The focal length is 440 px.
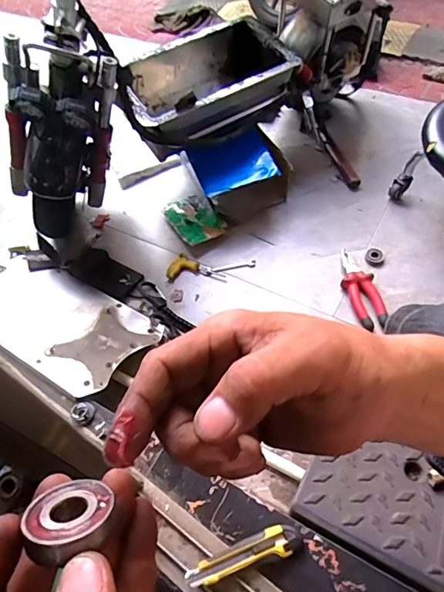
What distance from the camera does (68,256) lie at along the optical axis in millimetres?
1073

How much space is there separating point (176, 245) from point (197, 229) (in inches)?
2.43

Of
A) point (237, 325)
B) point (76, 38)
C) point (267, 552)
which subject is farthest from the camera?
point (76, 38)

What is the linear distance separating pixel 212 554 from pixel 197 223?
2.232 ft

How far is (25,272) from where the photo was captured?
996mm

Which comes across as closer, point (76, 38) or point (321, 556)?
point (321, 556)

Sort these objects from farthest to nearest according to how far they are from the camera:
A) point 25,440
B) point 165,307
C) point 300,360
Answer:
point 165,307 → point 25,440 → point 300,360

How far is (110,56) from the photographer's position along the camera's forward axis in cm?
81.7

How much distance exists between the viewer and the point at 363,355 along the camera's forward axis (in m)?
0.204

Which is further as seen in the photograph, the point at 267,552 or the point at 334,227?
the point at 334,227

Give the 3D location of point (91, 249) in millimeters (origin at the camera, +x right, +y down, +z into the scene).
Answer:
(-310, -111, 1042)

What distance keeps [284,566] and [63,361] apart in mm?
491

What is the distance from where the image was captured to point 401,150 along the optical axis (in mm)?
1149

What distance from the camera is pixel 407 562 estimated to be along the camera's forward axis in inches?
23.20

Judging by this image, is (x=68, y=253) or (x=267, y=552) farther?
(x=68, y=253)

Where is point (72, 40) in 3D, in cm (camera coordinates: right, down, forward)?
(-26.0, -44.5, 76.4)

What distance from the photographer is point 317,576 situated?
58.4 cm

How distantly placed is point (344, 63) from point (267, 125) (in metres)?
0.266

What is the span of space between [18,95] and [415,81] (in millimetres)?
1153

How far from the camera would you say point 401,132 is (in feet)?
3.904

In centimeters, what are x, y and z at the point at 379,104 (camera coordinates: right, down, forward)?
(46.4, -56.4, 129.0)

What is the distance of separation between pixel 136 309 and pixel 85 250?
0.227m

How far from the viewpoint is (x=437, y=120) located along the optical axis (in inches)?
35.03
